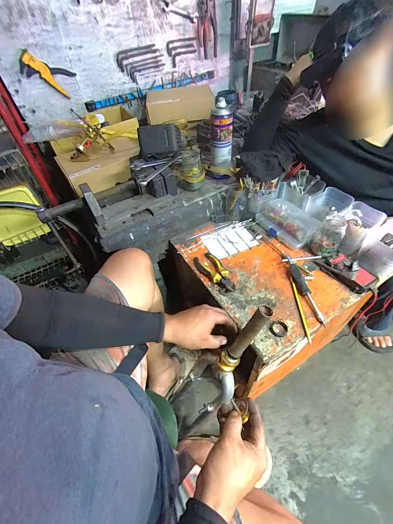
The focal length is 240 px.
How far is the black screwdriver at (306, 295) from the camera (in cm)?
57.1
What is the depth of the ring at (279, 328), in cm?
51.4
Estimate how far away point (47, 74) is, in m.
0.847
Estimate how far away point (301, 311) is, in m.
0.539
